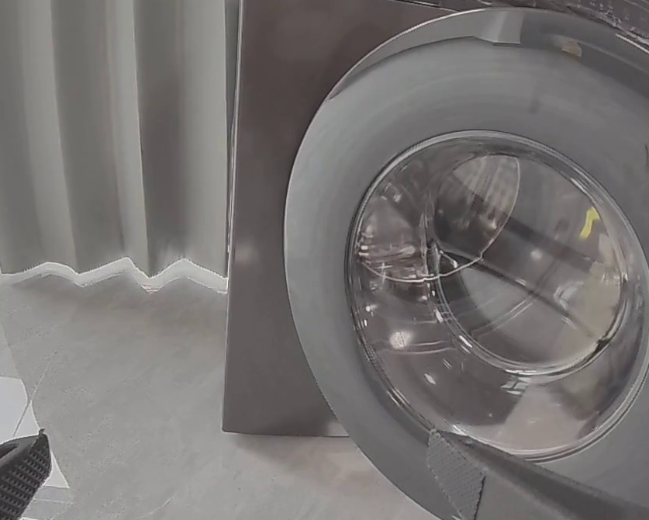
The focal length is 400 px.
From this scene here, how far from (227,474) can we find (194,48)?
884mm

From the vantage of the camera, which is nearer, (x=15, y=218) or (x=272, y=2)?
(x=272, y=2)

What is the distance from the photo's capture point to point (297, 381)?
0.650 metres

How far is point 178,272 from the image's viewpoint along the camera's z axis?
111.3 cm

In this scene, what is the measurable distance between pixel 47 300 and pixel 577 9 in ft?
4.103

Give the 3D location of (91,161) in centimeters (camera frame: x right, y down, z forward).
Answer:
(-57.9, -24.9, 88.8)

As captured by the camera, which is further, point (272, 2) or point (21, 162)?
point (21, 162)

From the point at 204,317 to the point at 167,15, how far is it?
2.436 feet

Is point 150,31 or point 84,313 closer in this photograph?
point 150,31

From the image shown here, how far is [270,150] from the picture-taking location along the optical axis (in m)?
0.455

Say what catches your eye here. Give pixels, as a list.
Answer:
- open door (542, 263)

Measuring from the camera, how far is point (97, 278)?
105.4 centimetres

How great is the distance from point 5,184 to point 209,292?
0.647 m

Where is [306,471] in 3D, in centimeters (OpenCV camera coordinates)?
(-2.0, 37.7, 68.4)

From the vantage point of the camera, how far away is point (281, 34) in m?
0.393

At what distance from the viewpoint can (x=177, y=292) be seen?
1.075 meters

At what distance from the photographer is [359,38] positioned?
409 millimetres

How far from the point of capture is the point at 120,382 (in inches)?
30.06
